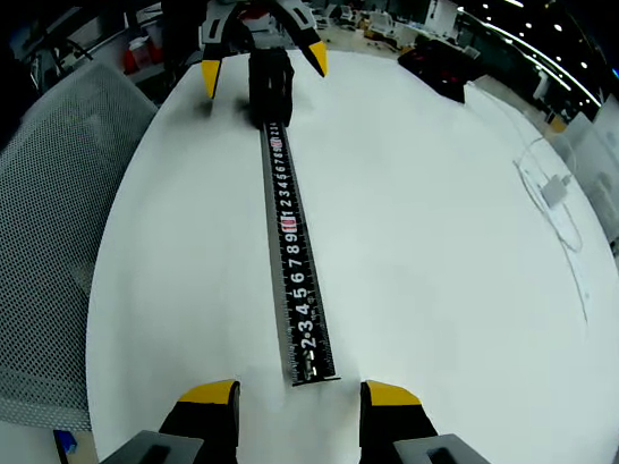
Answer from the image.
Is the point at [186, 176] nearer than 11 centimetres to the camera or not? Answer yes or no.
no

Is the point at [141, 217] nearer than 10 centimetres to the camera or not? Answer yes or no.
no

Is the point at [184, 121] nearer than 40 centimetres to the camera or not? Answer yes or no.
yes

Is the point at [281, 158] nearer than 32 centimetres to the camera or not? Answer yes or no.
yes

Is the point at [163, 407] nearer than 19 centimetres to the camera or not? Answer yes or no.
yes

Is the point at [313, 255] nearer than 30 centimetres to the camera or not? Answer yes or no.
yes

